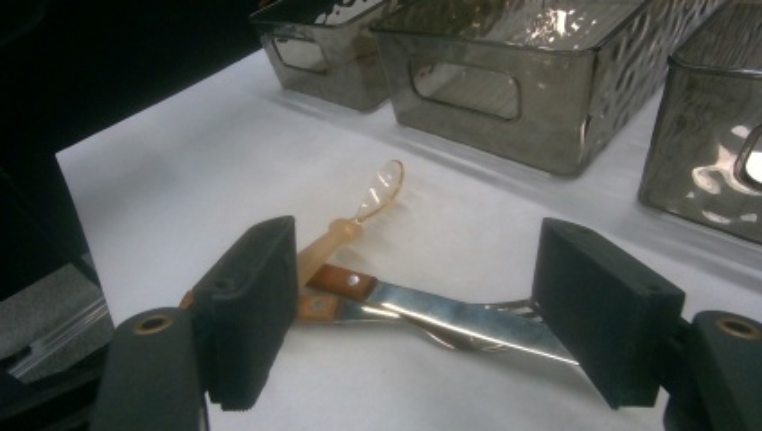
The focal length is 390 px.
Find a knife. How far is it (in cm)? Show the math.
Location: (430, 309)
Edges: (440, 330), (448, 298)
Apparent size = √((448 − 440)² + (330 − 298)²) = 33 px
Actual size ≈ 1.4 cm
Distance = focal length × actual size / apparent size = 390 × 1.4 / 33 = 16.5 cm
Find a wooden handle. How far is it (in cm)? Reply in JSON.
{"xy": [335, 281], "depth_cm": 19.9}
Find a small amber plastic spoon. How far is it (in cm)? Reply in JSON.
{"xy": [345, 228], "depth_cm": 21.3}
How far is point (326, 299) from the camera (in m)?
0.192
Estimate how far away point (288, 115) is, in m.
0.375
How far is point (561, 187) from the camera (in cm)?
22.3
